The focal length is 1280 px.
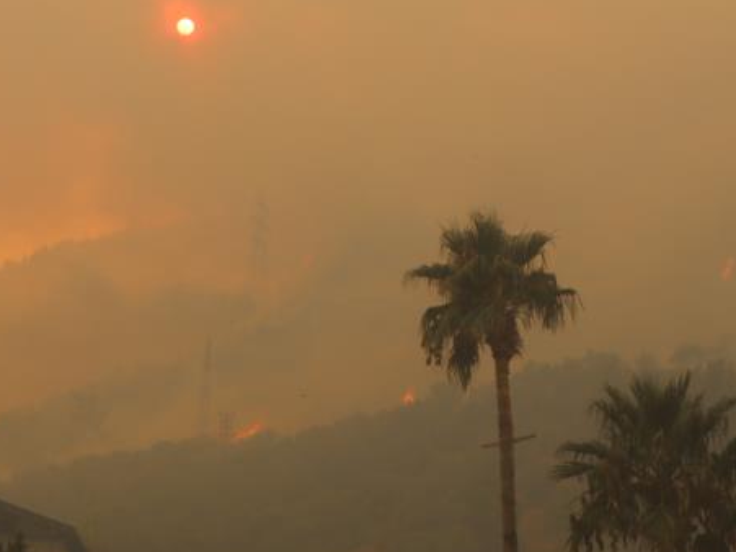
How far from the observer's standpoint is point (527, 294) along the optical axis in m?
38.7

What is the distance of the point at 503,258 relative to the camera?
38.9 metres

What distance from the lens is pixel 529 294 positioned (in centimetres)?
3870

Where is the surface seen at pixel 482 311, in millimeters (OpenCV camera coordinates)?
(3448, 1041, 38552)

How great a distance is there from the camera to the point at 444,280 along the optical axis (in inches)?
1564

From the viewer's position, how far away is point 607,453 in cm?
3594

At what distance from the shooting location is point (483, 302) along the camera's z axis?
38.9 metres

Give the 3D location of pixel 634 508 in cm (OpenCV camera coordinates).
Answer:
(734, 639, 3551)

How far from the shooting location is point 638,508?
35.4 meters

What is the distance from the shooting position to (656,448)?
35.6 meters

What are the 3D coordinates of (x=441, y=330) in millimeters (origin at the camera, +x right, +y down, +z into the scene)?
(2252, 1650, 39157)

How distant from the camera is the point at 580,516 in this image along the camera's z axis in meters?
36.8
